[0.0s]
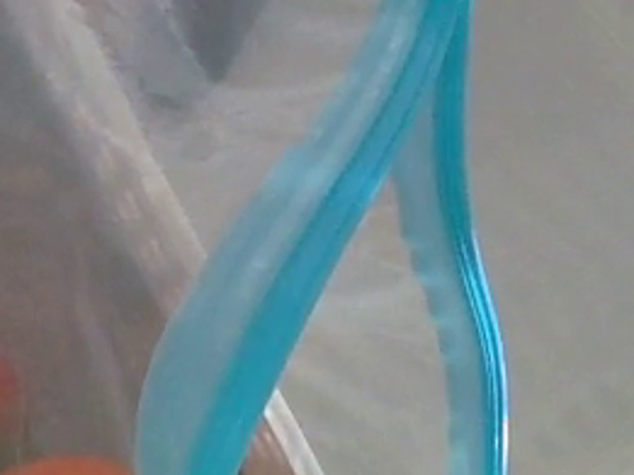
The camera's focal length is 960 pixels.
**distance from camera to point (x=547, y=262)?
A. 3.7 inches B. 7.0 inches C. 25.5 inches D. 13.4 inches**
D. 13.4 inches

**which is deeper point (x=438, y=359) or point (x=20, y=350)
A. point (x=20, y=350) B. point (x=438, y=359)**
B. point (x=438, y=359)

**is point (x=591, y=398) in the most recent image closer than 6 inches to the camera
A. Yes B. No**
B. No

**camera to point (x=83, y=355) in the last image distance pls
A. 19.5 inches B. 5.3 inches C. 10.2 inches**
C. 10.2 inches

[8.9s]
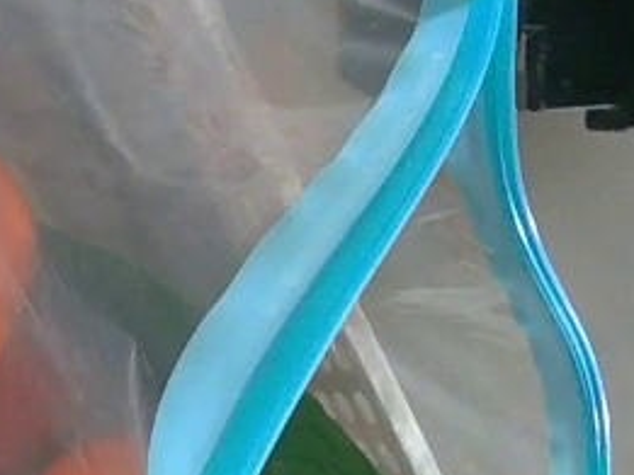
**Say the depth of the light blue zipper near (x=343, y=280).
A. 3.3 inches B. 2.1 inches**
A. 3.3 inches

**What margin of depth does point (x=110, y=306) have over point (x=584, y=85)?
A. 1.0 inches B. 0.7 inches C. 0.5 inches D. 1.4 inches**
D. 1.4 inches

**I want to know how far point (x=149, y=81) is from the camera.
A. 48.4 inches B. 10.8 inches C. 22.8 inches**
B. 10.8 inches

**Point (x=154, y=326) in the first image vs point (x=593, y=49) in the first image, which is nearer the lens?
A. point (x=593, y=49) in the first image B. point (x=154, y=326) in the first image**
B. point (x=154, y=326) in the first image

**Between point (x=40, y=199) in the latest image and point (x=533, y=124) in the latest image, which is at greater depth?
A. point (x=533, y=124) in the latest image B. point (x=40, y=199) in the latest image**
A. point (x=533, y=124) in the latest image

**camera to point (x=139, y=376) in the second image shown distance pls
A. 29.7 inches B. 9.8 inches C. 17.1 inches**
B. 9.8 inches

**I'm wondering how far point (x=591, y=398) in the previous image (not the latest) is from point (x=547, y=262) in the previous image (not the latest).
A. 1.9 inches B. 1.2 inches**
A. 1.9 inches

